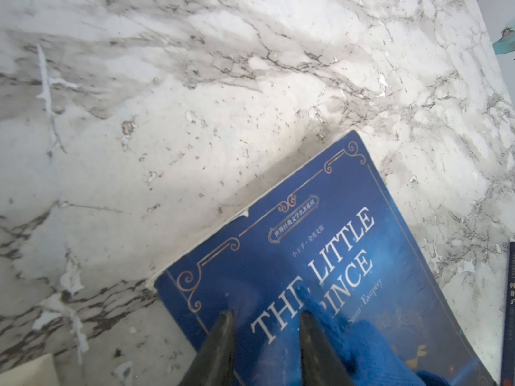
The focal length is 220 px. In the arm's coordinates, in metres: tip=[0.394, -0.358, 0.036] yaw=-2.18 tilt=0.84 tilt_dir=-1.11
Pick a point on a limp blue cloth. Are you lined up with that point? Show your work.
Limp blue cloth: at (373, 365)
Spot straight below the gripper: (259, 317)
Gap right in the picture ≈ 0.053 m
Gap up in the picture ≈ -0.023 m
Picture right, in the arm's axes = (cos(yaw), sin(yaw)) = (cos(-2.18), sin(-2.18)) = (-0.572, -0.820)
Picture up, in the arm's axes = (-sin(yaw), cos(yaw)) = (0.820, -0.572)
Move = gap right × picture right + gap up × picture up = 0.053 × (-0.572, -0.820) + (-0.023) × (0.820, -0.572) = (-0.049, -0.030) m
Target = tip + move = (0.394, -0.358) + (-0.049, -0.030) = (0.345, -0.388) m
Distance to move = √((-0.049)² + (-0.030)²) = 0.057 m
Lined up (within 0.02 m)? 0.057 ≥ 0.02, so no
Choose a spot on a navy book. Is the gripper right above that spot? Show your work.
Navy book: at (322, 236)
Spot straight below the gripper: (259, 317)
Gap right in the picture ≈ 0.037 m
Gap up in the picture ≈ 0.033 m
Picture right, in the arm's axes = (cos(yaw), sin(yaw)) = (cos(-2.18), sin(-2.18)) = (-0.572, -0.820)
Picture up, in the arm's axes = (-sin(yaw), cos(yaw)) = (0.820, -0.572)
Move = gap right × picture right + gap up × picture up = 0.037 × (-0.572, -0.820) + 0.033 × (0.820, -0.572) = (0.006, -0.049) m
Target = tip + move = (0.394, -0.358) + (0.006, -0.049) = (0.400, -0.407) m
Distance to move = √(0.006² + (-0.049)²) = 0.049 m
Lined up (within 0.02 m)? 0.049 ≥ 0.02, so no
